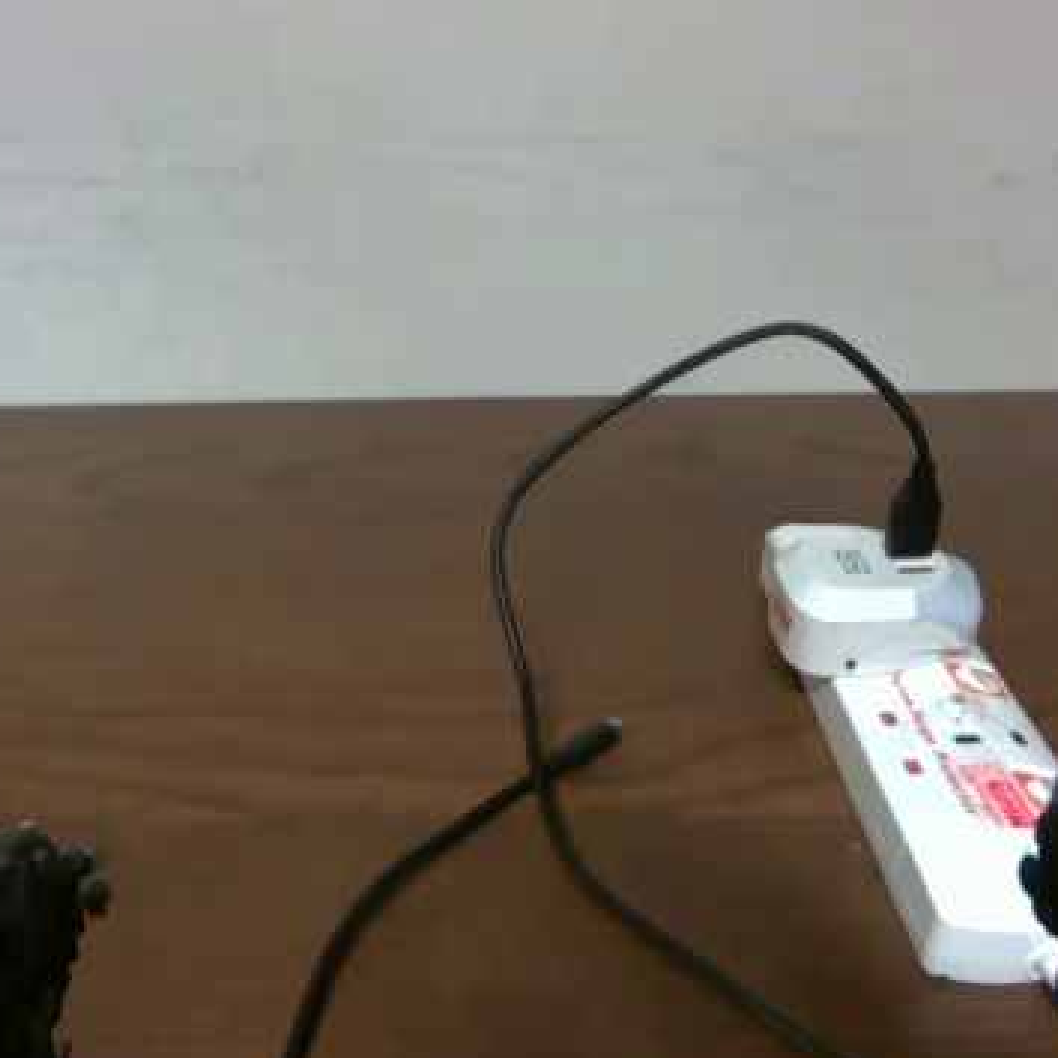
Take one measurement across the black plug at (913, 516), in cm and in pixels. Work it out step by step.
Actual span ≈ 3.3 cm
Edge pixels: (913, 464), (913, 557)
Span in the image = 557 − 464 = 93 px
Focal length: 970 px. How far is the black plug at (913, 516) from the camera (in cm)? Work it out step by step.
Distance = focal length × actual span ÷ span in the image = 970 × 3.3 ÷ 93 = 34.4 cm
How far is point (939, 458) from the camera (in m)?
0.529
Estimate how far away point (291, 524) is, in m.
0.481
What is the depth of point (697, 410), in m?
0.591
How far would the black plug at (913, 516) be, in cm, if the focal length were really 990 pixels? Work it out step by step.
Distance = focal length × actual span ÷ span in the image = 990 × 3.3 ÷ 93 = 35.1 cm
